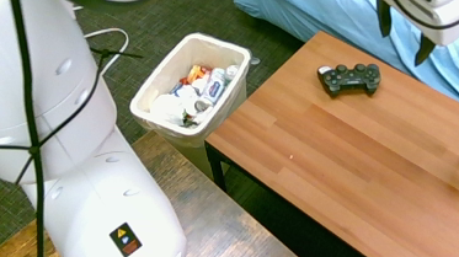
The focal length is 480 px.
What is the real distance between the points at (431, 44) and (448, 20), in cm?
10.3
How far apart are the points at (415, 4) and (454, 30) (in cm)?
7.1
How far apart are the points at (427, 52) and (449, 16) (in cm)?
12.6
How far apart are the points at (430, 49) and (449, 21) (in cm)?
11.6
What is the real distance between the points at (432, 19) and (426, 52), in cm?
9.6
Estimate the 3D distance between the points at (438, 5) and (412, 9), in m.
0.07
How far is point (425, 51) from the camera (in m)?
0.77
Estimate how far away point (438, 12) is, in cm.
66.3
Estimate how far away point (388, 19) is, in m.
0.83
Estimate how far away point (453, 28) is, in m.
0.68
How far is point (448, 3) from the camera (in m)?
0.66
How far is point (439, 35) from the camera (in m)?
0.69
